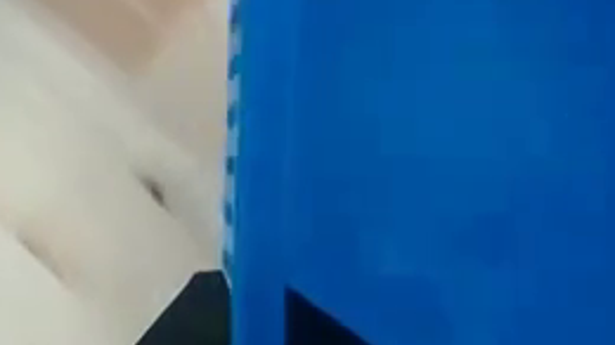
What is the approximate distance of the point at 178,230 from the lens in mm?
192

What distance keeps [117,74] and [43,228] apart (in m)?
0.045

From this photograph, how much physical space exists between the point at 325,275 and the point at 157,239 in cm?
4.5

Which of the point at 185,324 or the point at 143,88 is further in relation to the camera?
the point at 143,88

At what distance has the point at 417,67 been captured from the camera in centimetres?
18.0

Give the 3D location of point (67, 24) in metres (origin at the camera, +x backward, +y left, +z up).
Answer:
(-0.202, 0.066, 0.041)

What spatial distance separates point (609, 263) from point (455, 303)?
3.6 centimetres

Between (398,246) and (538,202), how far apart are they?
1.33 inches

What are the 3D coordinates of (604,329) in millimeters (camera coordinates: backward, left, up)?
(-188, -65, -36)

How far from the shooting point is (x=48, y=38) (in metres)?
0.201

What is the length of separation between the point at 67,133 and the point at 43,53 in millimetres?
24

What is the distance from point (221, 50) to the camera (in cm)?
19.9

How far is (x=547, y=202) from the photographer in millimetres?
187

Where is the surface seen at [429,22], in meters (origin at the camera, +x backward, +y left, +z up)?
(-0.181, -0.026, 0.034)

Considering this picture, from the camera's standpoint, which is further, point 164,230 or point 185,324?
point 164,230

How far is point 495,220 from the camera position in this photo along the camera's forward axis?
0.184 meters

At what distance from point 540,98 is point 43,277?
0.128m

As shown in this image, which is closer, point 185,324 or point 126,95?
point 185,324

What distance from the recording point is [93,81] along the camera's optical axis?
199 mm

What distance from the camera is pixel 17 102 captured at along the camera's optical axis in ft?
0.652

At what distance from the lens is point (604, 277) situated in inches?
7.42
